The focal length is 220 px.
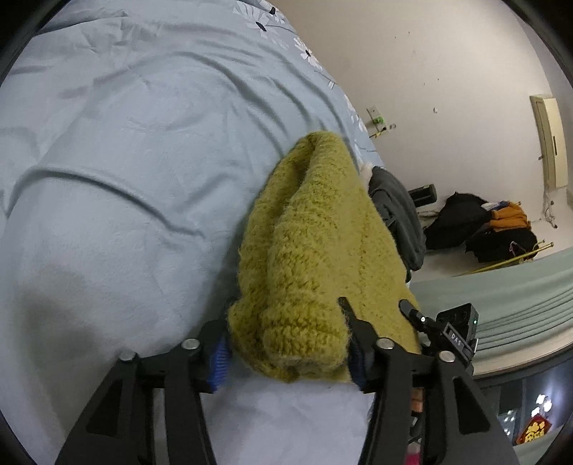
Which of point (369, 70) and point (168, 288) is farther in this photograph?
point (369, 70)

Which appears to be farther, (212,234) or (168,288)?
(212,234)

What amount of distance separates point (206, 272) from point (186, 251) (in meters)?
0.016

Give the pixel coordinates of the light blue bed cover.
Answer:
(125, 143)

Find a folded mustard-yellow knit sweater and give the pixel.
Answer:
[308, 258]

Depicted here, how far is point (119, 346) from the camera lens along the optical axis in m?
0.069

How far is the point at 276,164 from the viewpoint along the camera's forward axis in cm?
17.1

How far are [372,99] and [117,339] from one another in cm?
179.7

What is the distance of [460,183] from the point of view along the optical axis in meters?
1.337

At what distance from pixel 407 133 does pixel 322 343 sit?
1.792 metres

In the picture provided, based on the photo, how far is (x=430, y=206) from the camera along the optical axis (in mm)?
1607

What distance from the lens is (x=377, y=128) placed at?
1415 mm

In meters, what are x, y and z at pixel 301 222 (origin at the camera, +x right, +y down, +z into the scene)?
(0.008, -0.011, 0.109)

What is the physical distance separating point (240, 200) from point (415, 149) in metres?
1.775

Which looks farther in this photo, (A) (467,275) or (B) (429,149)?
(B) (429,149)

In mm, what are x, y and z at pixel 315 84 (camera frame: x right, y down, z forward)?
(29, -156, 170)

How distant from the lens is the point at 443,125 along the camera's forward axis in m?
1.139

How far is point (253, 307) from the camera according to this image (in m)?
0.099

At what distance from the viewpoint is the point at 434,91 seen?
39.32 inches
